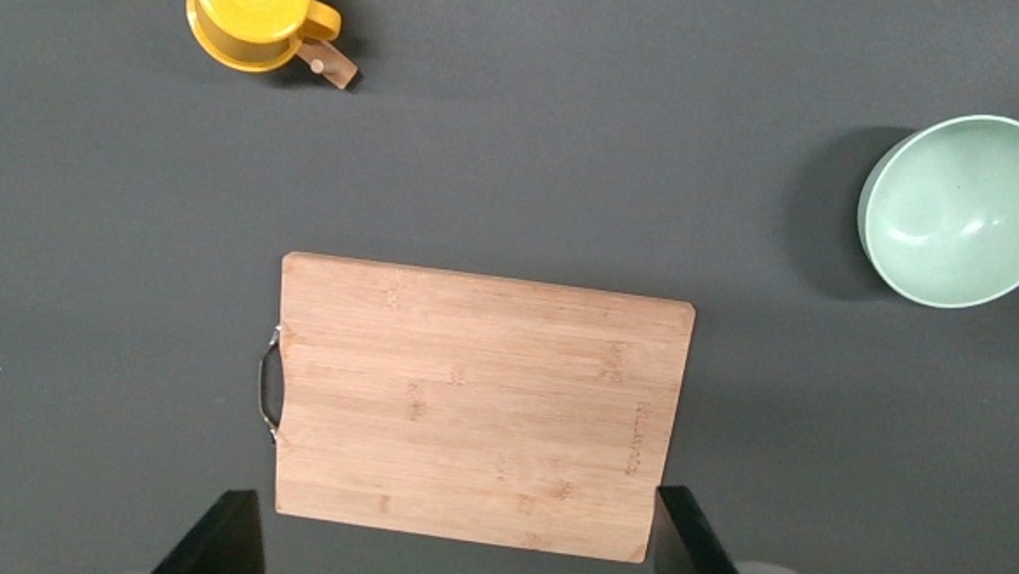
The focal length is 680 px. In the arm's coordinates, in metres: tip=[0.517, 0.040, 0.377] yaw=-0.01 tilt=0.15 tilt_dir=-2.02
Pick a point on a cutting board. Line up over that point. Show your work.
Cutting board: pixel (459, 407)
Spot straight below the gripper: (521, 246)
Offset right in the image ~ -0.053 m
Offset up in the image ~ -0.135 m
Image right, in the arm's axes = (cos(yaw), sin(yaw)) = (cos(-0.01), sin(-0.01)) = (1.000, -0.010)
Image up, in the arm's axes = (-sin(yaw), cos(yaw)) = (0.010, 1.000)
Move = offset right * image right + offset up * image up = -0.053 * (1.000, -0.010) + (-0.135) * (0.010, 1.000) = (-0.054, -0.134) m
Target = tip + move = (0.517, 0.040) + (-0.054, -0.134) = (0.463, -0.094) m
Length of the move = sqrt((-0.054)**2 + (-0.134)**2) = 0.144 m
Lined up to begin with (within 0.02 m)? 0.144 >= 0.02, so no
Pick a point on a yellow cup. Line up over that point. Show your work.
Yellow cup: pixel (251, 9)
Spot straight below the gripper: (521, 246)
Offset right in the image ~ -0.156 m
Offset up in the image ~ 0.166 m
Image right, in the arm's axes = (cos(yaw), sin(yaw)) = (cos(-0.01), sin(-0.01)) = (1.000, -0.010)
Image up, in the arm's axes = (-sin(yaw), cos(yaw)) = (0.010, 1.000)
Move = offset right * image right + offset up * image up = -0.156 * (1.000, -0.010) + 0.166 * (0.010, 1.000) = (-0.154, 0.168) m
Target = tip + move = (0.517, 0.040) + (-0.154, 0.168) = (0.363, 0.208) m
Length of the move = sqrt((-0.154)**2 + 0.168**2) = 0.228 m
Lined up to begin with (within 0.02 m)? 0.228 >= 0.02, so no
